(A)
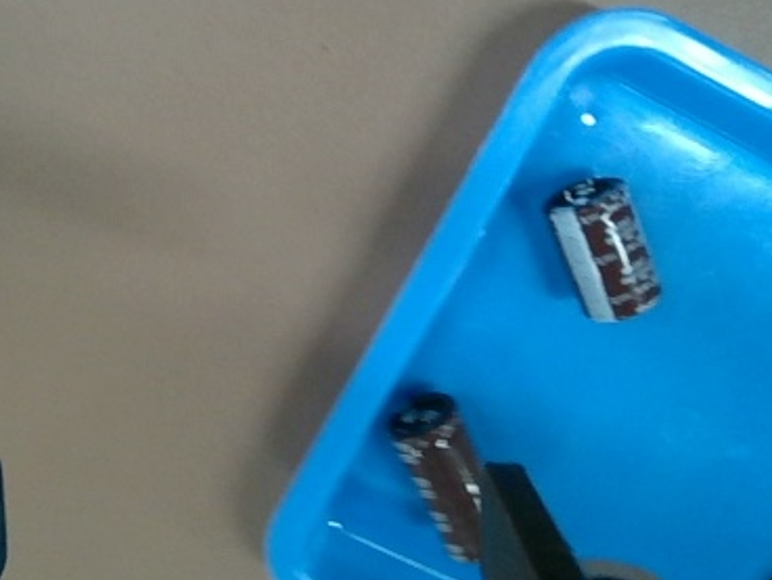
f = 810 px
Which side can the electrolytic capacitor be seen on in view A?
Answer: Right
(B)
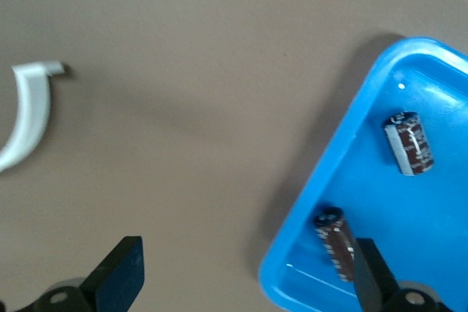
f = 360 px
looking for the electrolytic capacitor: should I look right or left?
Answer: Right
